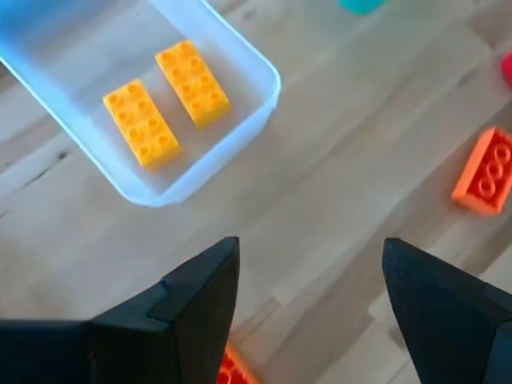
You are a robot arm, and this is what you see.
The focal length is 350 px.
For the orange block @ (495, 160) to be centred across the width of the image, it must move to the left.
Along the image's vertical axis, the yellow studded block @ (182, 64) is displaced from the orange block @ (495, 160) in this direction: up.
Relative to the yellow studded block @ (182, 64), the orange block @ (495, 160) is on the right in the image.
